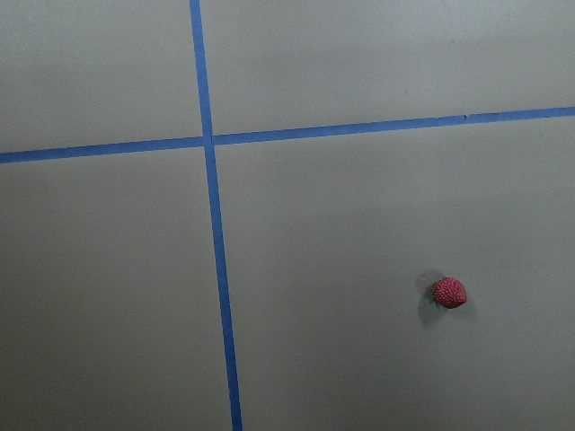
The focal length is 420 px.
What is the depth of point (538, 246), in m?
0.44
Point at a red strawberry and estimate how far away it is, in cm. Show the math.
Position in the image: (450, 295)
Opposite edges: (433, 293), (465, 293)
Span in the image = 465 − 433 = 32 px
True span ≈ 3.0 cm
Depth = focal length × true span ÷ span in the image = 420 × 3.0 ÷ 32 = 39.4 cm
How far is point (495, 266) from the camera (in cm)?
43.9
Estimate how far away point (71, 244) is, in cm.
40.9
